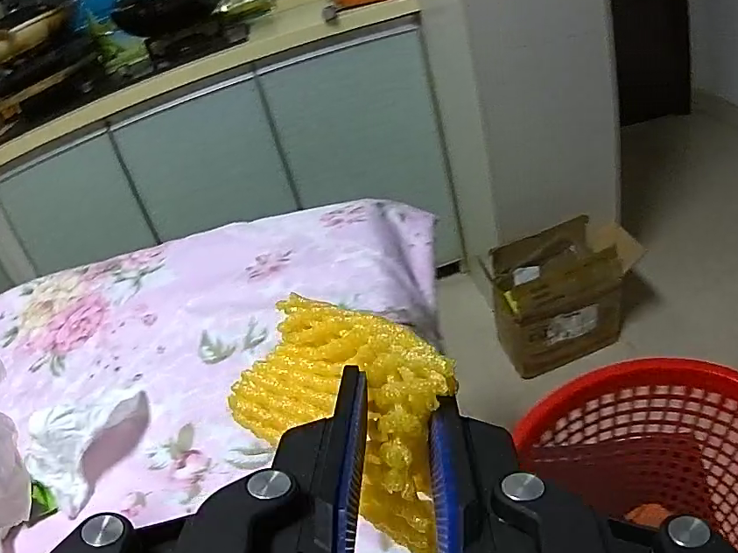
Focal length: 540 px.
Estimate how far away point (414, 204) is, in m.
1.368
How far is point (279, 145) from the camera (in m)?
1.195
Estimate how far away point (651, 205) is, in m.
1.584
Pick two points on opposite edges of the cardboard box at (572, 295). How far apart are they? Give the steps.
Physical size ≈ 29.4 cm
Endpoints: (547, 229), (593, 351)
Apparent size = √((593 − 547)² + (351 − 229)²) = 130 px
